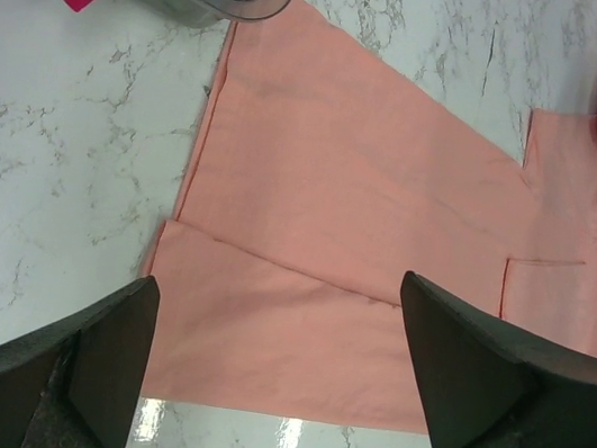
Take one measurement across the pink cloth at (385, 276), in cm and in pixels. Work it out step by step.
True size ≈ 33.4 cm
Endpoints: (364, 426), (413, 85)
Size in the image = √((413 - 364)² + (426 - 85)²) = 345 px
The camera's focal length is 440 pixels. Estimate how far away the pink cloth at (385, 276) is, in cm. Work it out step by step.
Depth = focal length · true size / size in the image = 440 · 33.4 / 345 = 42.6 cm
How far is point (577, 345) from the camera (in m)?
0.595
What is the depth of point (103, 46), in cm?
29.6
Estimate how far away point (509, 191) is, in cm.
52.3
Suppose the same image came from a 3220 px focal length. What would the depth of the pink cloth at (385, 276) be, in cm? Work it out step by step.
Depth = focal length · true size / size in the image = 3220 · 33.4 / 345 = 311.7 cm
